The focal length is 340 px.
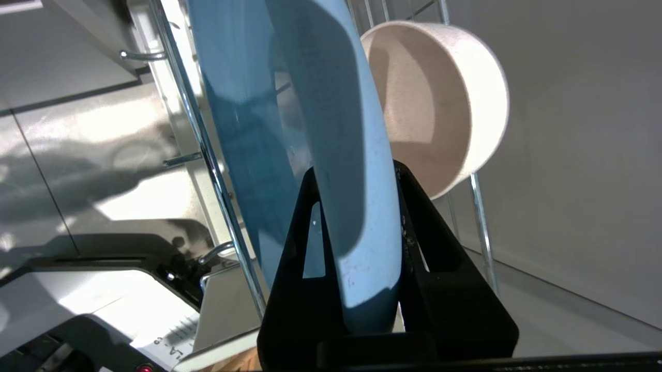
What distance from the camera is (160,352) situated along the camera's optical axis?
1.654 feet

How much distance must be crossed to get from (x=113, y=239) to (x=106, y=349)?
26.5 centimetres

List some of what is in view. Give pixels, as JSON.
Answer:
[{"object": "cream-white bowl", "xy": [440, 103]}, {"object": "pale blue plate", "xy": [331, 128]}]

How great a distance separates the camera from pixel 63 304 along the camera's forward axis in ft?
1.52

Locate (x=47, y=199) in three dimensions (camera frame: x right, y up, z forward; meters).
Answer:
(-0.555, -0.019, 0.646)

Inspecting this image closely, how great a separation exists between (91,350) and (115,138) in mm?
395

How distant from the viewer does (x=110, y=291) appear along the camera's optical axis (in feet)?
1.57

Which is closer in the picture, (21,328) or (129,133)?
(21,328)

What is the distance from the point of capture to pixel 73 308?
0.47m

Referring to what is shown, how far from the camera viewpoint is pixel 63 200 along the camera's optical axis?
2.144 ft

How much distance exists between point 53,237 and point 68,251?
0.04 meters

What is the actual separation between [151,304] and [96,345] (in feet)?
0.30

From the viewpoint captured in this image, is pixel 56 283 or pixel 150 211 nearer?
pixel 56 283

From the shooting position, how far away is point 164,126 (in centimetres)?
69.0

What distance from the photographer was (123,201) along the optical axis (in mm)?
683

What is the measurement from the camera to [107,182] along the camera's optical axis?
2.204 ft

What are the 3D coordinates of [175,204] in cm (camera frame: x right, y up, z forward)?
(-33.1, -3.2, 71.0)
